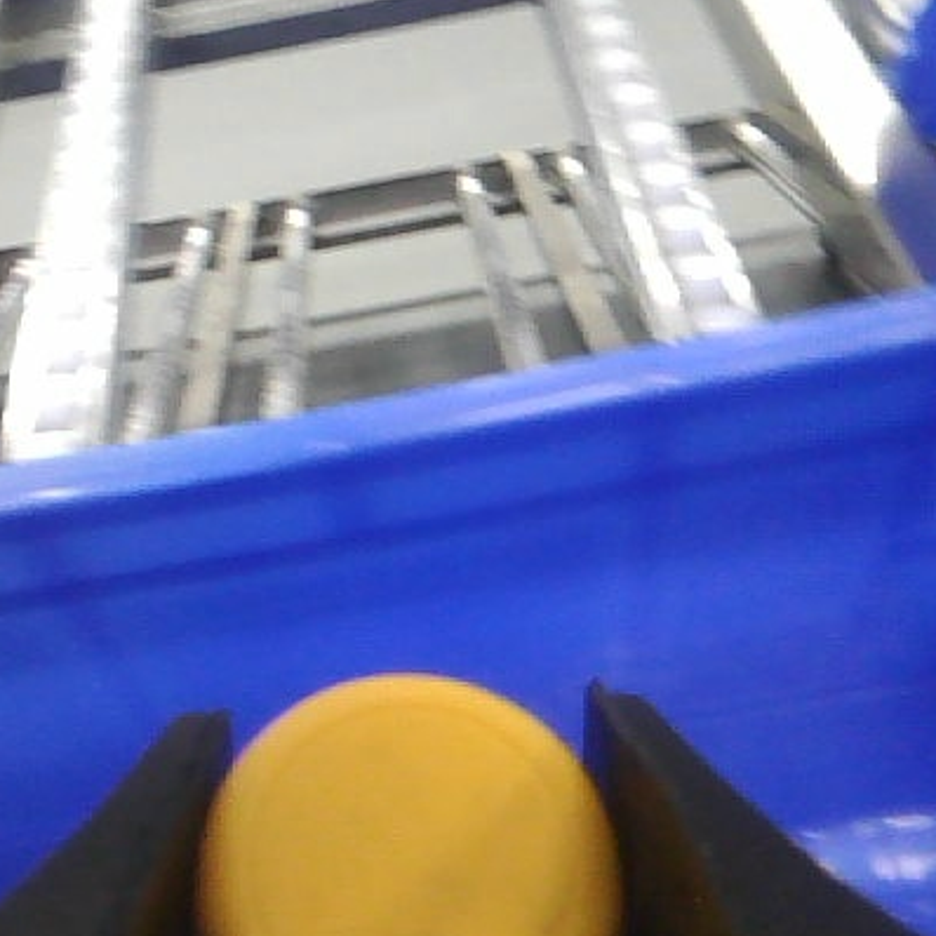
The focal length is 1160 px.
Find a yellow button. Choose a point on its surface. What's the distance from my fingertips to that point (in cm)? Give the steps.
Where the fingertips would meet: at (415, 792), depth ≈ 11.7 cm
Yellow button: at (410, 894), depth ≈ 9.5 cm
Forward = object depth − fingertip depth = 9.5 − 11.7 = -2.2 cm
Right of the fingertips ≈ -0.1 cm
Down from the fingertips ≈ 0.2 cm
Total distance = √(forward² + right² + down²) = √((-2.2)² + (-0.1)² + 0.2²) = 2.2 cm
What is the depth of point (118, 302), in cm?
56.9
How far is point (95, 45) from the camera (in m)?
0.764
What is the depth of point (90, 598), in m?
0.279
